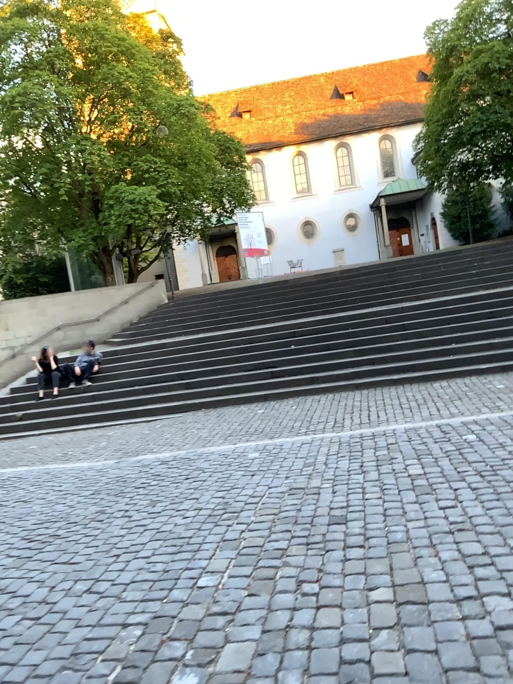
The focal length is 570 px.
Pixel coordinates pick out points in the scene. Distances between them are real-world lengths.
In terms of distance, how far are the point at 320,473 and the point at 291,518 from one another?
42.7 inches

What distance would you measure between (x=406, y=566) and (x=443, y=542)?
0.35 meters

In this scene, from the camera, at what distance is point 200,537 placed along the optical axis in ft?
12.7

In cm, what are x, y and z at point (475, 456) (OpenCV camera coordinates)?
(183, 102, 475)

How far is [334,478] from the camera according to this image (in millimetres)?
4773

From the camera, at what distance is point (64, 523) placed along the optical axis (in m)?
4.69

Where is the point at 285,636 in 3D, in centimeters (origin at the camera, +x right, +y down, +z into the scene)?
(13, 131, 249)

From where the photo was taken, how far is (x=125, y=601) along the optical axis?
3.07m

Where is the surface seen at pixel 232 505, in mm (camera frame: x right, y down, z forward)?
(-178, 1333, 4469)

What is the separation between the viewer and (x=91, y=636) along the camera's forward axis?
9.09 ft

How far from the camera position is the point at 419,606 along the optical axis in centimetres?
255

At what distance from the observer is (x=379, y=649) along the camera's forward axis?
2.28 meters

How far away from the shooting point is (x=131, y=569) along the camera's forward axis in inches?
137

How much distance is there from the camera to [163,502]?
483cm
